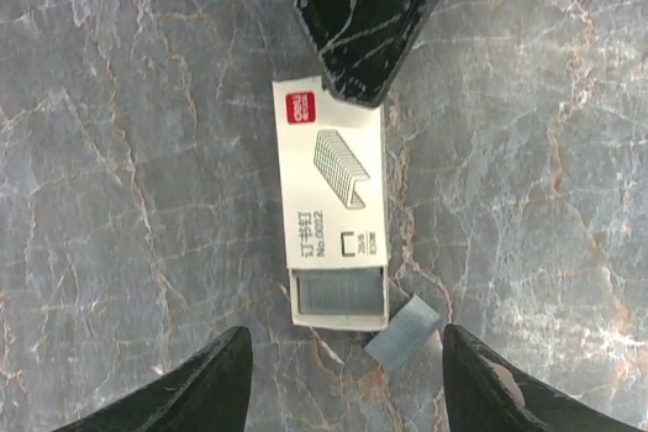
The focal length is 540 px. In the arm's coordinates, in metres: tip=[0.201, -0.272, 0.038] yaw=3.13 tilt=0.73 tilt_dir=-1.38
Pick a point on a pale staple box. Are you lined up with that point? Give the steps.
Pale staple box: pixel (330, 177)
Spot straight below the gripper: (357, 318)
Offset right in the image ~ -0.006 m
Offset up in the image ~ 0.044 m
Image right, in the arm's axes = (cos(yaw), sin(yaw)) = (cos(3.13), sin(3.13)) = (-1.000, 0.012)
Image up, in the arm's axes = (-sin(yaw), cos(yaw)) = (-0.012, -1.000)
Move = offset right * image right + offset up * image up = -0.006 * (-1.000, 0.012) + 0.044 * (-0.012, -1.000) = (0.005, -0.044) m
Goal = tip + move = (0.201, -0.272) + (0.005, -0.044) = (0.206, -0.316) m
Length of the move = sqrt(0.005**2 + (-0.044)**2) = 0.044 m
Lined up (within 0.02 m)? 0.044 >= 0.02, so no
